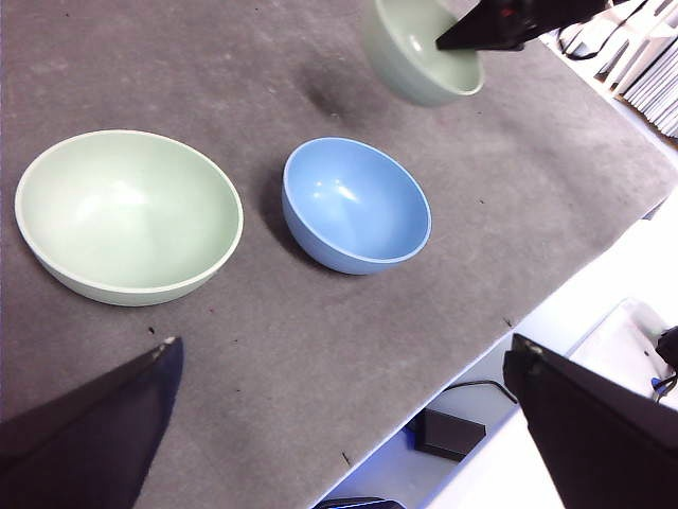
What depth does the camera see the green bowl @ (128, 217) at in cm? 37.2 cm
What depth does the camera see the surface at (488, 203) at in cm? 57.9 cm
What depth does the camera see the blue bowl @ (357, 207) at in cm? 47.4 cm
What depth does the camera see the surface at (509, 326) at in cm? 47.1 cm
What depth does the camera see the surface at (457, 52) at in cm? 49.8 cm
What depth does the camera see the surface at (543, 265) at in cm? 54.8 cm
